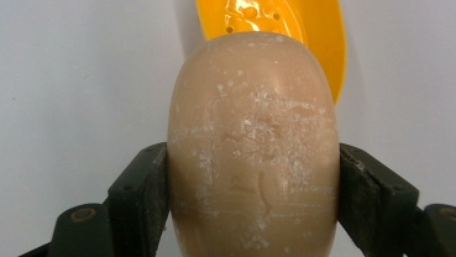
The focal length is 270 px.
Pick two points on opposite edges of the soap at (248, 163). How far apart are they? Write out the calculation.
Physical size ≈ 5.1 cm
Edges: (168, 163), (337, 163)
Size in the image = 337 - 168 = 169 px
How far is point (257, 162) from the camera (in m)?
0.072
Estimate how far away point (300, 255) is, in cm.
7.6
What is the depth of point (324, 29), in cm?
17.1
